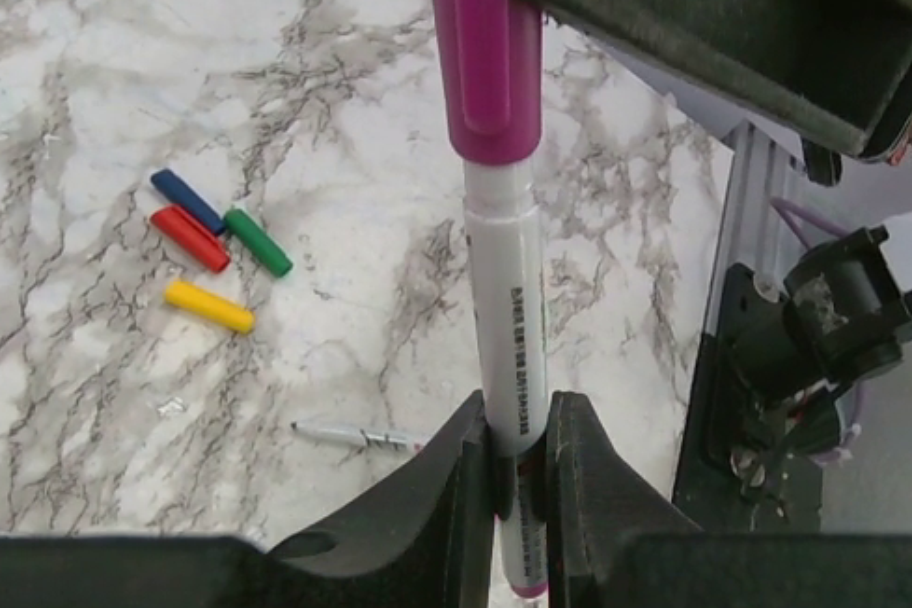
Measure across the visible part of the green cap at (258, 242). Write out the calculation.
Real span ~ 4.3 cm
Opposite edges: (228, 212), (287, 271)
Span in pixels = sqrt((287 - 228)**2 + (271 - 212)**2) = 83 px
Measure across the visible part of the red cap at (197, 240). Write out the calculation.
Real span ~ 4.1 cm
Opposite edges: (160, 210), (227, 264)
Span in pixels = sqrt((227 - 160)**2 + (264 - 210)**2) = 86 px
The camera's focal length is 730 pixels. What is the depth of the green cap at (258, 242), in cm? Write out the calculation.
Distance = focal length * real span / span in pixels = 730 * 4.3 / 83 = 37.8 cm
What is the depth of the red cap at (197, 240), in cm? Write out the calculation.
Distance = focal length * real span / span in pixels = 730 * 4.1 / 86 = 34.8 cm
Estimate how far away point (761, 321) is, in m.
0.540
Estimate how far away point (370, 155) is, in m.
0.464
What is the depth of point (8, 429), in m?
0.290
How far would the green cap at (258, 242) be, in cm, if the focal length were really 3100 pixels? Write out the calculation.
Distance = focal length * real span / span in pixels = 3100 * 4.3 / 83 = 160.6 cm
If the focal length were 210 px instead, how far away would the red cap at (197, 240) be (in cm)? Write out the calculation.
Distance = focal length * real span / span in pixels = 210 * 4.1 / 86 = 10.0 cm
